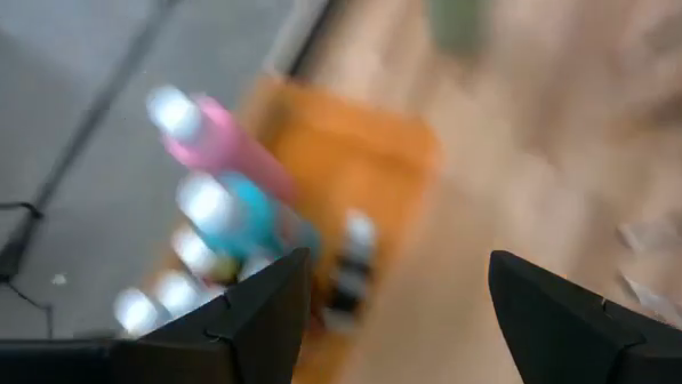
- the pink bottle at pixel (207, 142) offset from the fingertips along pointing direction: 15 cm
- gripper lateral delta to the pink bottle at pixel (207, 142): 12 cm left
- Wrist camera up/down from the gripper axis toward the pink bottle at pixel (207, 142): Up
